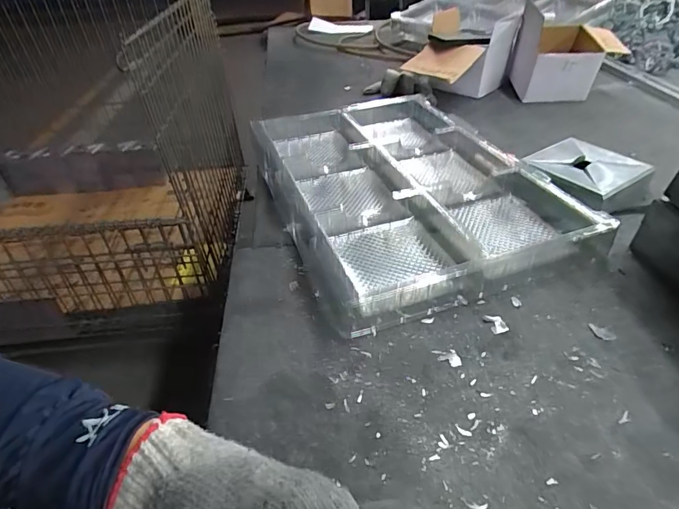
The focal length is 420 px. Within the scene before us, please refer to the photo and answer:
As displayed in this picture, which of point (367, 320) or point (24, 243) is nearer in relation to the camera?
point (367, 320)

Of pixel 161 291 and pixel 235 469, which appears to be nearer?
pixel 235 469

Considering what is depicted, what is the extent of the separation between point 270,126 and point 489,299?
0.488m

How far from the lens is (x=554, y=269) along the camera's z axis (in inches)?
18.58

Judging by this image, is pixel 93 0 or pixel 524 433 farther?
pixel 93 0

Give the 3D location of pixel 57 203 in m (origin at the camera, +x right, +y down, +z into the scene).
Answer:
(-1.248, -0.225, 1.858)

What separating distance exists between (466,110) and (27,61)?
2.013 m

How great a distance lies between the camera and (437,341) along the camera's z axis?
409 mm

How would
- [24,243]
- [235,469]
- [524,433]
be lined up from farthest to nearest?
[24,243] > [524,433] > [235,469]

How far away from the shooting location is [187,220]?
1.065 meters

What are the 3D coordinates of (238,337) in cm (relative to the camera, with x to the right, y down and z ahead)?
(-10.3, 8.4, 42.5)

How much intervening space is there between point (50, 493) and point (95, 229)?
934 mm

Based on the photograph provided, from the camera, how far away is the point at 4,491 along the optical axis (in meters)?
0.265

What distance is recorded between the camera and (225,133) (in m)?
1.853

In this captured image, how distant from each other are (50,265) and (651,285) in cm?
130.2

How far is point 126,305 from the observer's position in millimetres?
1226

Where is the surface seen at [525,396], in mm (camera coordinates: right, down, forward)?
(159, 122, 358)

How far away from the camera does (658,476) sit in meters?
0.305

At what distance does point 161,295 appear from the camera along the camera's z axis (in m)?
1.229

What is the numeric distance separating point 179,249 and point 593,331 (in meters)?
0.969

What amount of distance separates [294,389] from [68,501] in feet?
0.577

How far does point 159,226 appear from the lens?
41.34 inches

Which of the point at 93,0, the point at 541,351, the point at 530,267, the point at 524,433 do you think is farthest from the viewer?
the point at 93,0
